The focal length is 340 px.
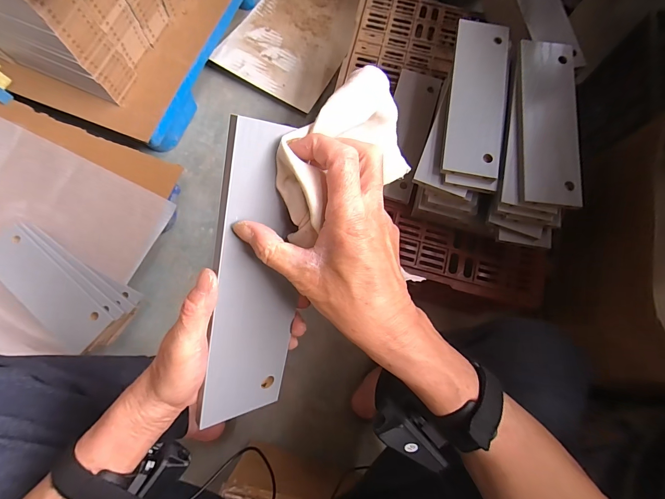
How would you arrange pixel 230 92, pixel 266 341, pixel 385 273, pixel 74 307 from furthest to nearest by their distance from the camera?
pixel 230 92 > pixel 74 307 > pixel 266 341 > pixel 385 273

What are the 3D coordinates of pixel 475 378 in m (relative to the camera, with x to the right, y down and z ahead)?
(0.108, 0.097, 0.259)

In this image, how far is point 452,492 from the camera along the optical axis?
34.5cm

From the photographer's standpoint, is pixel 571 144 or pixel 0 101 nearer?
pixel 571 144

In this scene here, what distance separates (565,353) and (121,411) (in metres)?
0.403

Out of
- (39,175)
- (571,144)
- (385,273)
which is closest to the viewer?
(385,273)

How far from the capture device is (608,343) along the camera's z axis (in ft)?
1.800

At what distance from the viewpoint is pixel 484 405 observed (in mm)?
245

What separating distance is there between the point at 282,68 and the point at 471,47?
549 millimetres

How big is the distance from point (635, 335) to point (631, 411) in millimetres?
194

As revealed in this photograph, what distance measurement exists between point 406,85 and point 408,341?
0.561 meters

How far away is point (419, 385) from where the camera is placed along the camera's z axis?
0.793 feet

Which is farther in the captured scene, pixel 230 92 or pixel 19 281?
pixel 230 92

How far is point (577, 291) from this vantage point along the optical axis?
0.600 meters

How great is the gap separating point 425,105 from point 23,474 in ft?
2.434

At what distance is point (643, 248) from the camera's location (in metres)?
0.472

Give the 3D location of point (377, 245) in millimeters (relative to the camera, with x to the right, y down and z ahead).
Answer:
(30, -2, 234)

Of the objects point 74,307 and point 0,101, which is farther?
point 0,101

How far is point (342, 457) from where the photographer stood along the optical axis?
714 mm

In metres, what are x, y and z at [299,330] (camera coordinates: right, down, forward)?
(-0.031, 0.077, 0.326)

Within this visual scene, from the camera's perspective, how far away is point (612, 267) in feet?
1.721

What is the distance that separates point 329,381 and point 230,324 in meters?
0.527

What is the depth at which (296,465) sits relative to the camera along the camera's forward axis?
2.328ft
